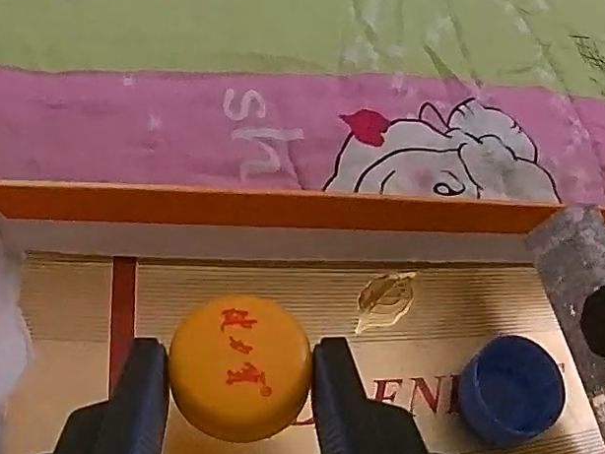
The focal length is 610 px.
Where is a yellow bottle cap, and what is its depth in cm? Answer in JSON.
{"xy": [238, 366], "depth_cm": 11.5}
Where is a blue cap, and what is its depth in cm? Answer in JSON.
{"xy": [513, 387], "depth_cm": 15.2}
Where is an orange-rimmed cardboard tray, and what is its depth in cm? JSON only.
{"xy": [278, 206], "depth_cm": 15.0}
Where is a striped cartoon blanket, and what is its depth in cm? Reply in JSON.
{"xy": [270, 3], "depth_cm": 24.5}
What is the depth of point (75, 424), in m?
0.092
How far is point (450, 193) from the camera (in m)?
0.196
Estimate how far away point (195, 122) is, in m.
0.200
